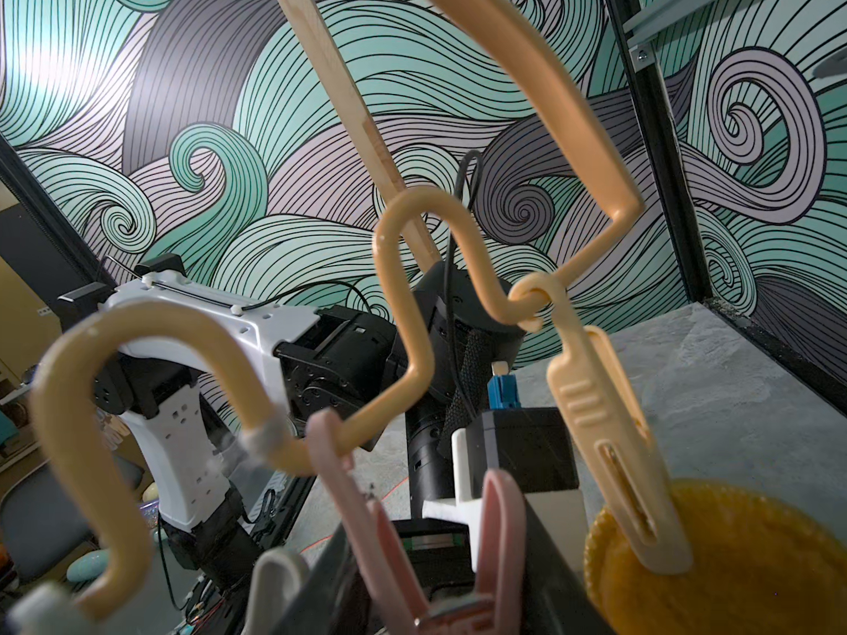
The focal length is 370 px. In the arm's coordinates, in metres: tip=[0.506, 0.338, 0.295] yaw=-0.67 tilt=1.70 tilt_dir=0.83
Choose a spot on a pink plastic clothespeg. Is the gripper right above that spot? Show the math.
Pink plastic clothespeg: pixel (484, 613)
Where the gripper would land: below the picture
Gap right in the picture ≈ 0.010 m
Gap up in the picture ≈ -0.027 m (as if seen from straight overhead; perspective puts the point's pixel above the landing spot)
Picture right, in the arm's axes = (cos(yaw), sin(yaw)) = (cos(-0.67), sin(-0.67)) = (0.784, -0.621)
Picture up, in the arm's axes = (-sin(yaw), cos(yaw)) = (0.621, 0.784)
Move = gap right × picture right + gap up × picture up = 0.010 × (0.784, -0.621) + (-0.027) × (0.621, 0.784) = (-0.009, -0.027) m
Goal = tip + move = (0.506, 0.338) + (-0.009, -0.027) = (0.497, 0.311) m
Distance to move = √((-0.009)² + (-0.027)²) = 0.028 m
Lined up (within 0.02 m)? 0.028 ≥ 0.02, so no
